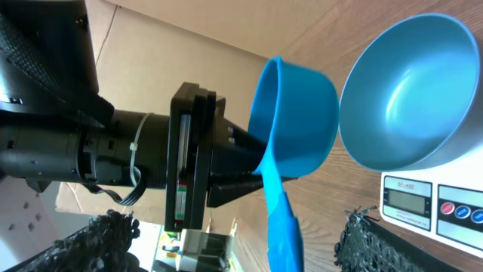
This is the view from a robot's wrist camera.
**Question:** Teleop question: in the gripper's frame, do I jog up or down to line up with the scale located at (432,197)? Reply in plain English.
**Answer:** To aim directly at the scale located at (432,197), the end effector must shift, in its own frame, down.

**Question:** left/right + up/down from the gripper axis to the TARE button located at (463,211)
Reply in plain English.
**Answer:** Move the gripper 0.224 m to the right and 0.099 m down.

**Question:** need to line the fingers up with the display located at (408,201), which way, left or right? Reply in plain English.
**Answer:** That's right.

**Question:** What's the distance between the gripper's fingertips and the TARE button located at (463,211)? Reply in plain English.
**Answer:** Looks like 0.273 m.

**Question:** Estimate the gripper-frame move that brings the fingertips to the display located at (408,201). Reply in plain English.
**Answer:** The TCP reaches the display located at (408,201) after a tool-frame translation of 0.207 m to the right, 0.127 m down and 0.167 m forward.

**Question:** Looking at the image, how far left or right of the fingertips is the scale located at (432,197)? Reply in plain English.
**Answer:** 0.216 m to the right, roughly.

